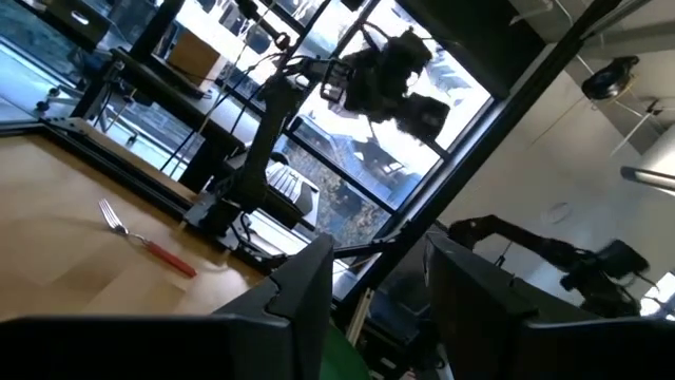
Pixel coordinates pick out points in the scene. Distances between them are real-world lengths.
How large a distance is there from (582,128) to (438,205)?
3435 millimetres

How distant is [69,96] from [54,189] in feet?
9.936

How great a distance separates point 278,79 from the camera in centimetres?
76.3

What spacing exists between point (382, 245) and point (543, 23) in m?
3.797

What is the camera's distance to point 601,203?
3.375m

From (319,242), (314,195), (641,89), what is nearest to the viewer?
(319,242)

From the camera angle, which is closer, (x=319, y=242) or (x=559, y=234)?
(x=319, y=242)

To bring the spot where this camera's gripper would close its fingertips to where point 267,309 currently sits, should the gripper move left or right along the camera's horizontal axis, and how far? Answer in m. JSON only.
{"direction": "left", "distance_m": 0.023}

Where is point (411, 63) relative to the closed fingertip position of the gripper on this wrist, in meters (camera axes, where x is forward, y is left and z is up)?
(0.370, -0.090, 0.202)

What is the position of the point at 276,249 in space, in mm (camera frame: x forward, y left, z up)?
(895, 167, -146)

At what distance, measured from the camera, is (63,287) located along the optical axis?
40.8 centimetres

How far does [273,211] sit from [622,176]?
11.807 ft

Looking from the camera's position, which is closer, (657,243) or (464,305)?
(464,305)

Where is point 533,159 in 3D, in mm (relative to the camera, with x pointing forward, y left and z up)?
(3384, -1922, 339)

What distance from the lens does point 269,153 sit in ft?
2.449

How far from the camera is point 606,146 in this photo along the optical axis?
3.346m

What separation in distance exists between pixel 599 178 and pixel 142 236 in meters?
4.038

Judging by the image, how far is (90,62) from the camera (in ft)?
8.730

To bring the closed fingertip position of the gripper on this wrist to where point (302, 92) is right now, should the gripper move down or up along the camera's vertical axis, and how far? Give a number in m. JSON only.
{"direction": "up", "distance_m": 0.251}

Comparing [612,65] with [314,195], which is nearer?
[314,195]

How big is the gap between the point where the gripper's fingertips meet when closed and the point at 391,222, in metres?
3.553

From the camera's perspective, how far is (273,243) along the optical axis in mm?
915

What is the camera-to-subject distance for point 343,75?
47.1cm

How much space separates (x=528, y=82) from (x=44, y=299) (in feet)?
2.929

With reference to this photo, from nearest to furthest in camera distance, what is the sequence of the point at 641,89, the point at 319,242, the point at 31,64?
the point at 319,242, the point at 31,64, the point at 641,89

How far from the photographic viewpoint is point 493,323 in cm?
6.2

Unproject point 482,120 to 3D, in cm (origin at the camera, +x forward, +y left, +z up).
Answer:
(359.3, -150.0, 77.2)
